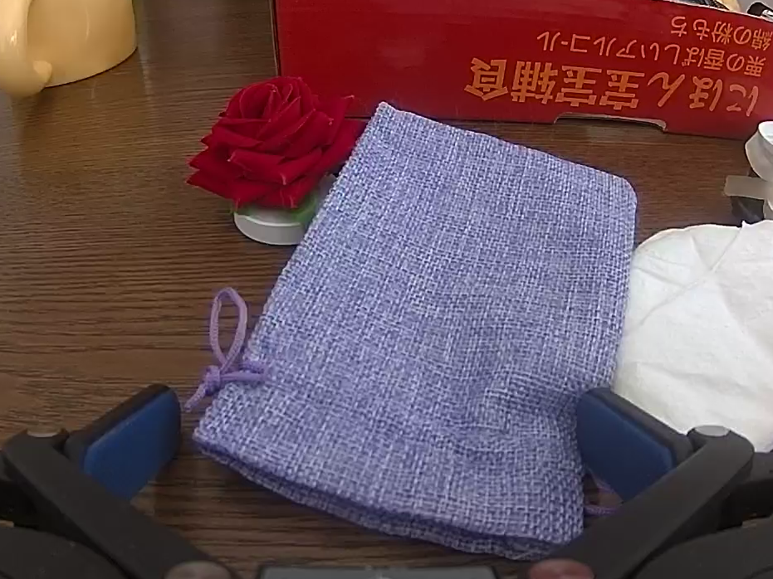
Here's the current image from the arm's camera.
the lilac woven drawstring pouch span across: 90 mm
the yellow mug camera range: 306 mm
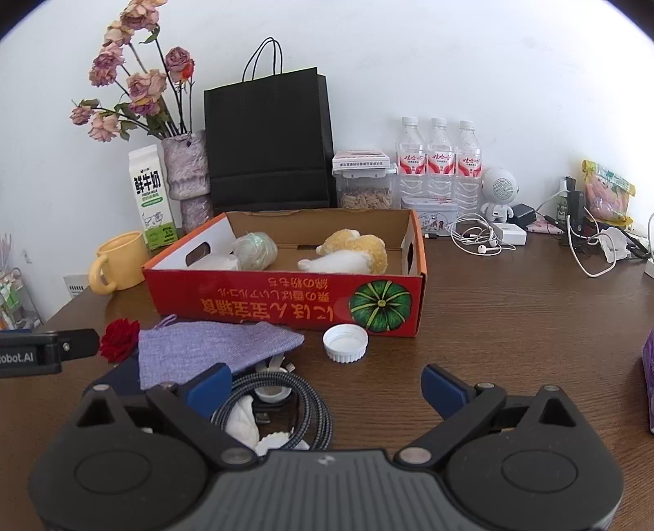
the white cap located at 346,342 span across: 40 mm
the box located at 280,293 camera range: 299 mm
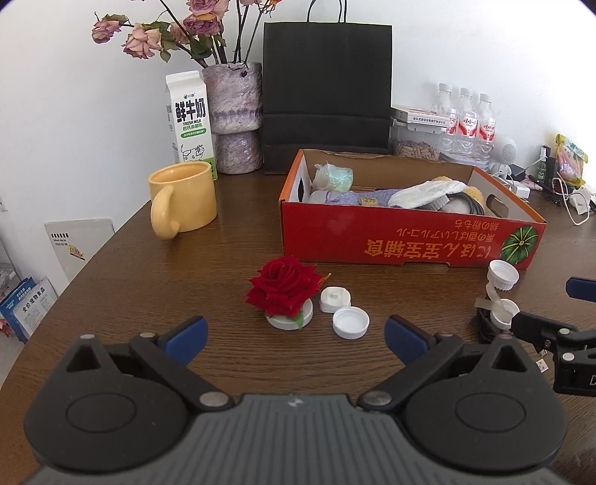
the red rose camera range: 214 mm
